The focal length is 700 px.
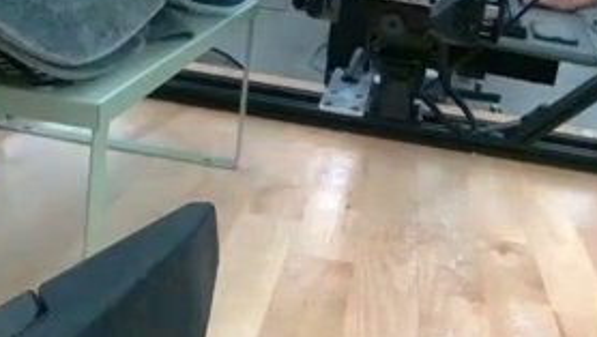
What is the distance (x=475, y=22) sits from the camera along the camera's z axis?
55.3cm

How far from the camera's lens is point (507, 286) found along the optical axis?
0.499 meters

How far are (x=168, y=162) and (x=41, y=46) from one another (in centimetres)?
36.5

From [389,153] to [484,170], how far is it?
0.099 metres

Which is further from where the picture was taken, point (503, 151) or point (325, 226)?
point (503, 151)

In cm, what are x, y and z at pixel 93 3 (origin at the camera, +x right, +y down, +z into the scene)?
(-9.0, -7.4, 31.2)

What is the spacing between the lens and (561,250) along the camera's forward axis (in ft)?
1.845

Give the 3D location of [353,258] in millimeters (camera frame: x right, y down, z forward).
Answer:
(41, 64, 512)

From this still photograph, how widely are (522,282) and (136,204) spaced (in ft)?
0.980

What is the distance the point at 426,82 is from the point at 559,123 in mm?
158

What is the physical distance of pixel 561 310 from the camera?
478 millimetres

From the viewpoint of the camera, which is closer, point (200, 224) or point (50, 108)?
point (200, 224)

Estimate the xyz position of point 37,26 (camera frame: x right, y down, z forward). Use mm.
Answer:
(-100, -55, 273)

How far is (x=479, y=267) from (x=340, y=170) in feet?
0.617

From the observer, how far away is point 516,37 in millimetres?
1091

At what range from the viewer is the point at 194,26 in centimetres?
45.3

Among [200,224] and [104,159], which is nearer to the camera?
[200,224]

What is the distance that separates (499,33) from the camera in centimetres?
56.4

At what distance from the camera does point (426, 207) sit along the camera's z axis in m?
0.610

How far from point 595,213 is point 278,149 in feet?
1.017

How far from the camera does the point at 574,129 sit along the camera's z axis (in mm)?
805

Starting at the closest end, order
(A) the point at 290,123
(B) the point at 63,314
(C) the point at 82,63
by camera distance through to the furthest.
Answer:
(B) the point at 63,314 < (C) the point at 82,63 < (A) the point at 290,123

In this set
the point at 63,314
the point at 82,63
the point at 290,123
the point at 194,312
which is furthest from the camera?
the point at 290,123
